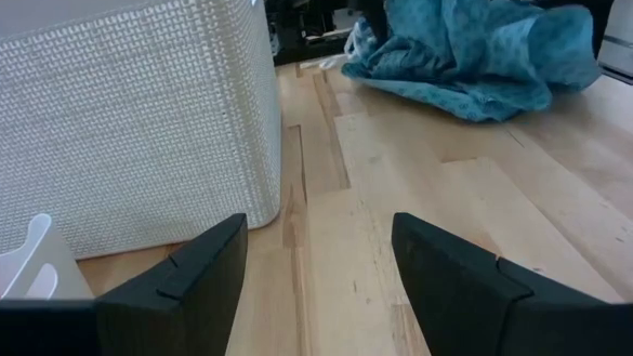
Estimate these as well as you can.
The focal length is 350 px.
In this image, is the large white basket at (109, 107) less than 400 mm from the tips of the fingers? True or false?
True

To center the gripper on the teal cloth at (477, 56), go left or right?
Right

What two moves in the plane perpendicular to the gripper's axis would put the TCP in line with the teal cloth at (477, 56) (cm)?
Right 19.4 cm; up 3.7 cm

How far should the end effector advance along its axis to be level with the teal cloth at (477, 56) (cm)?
30.2 cm

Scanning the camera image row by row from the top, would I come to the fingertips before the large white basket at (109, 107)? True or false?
False

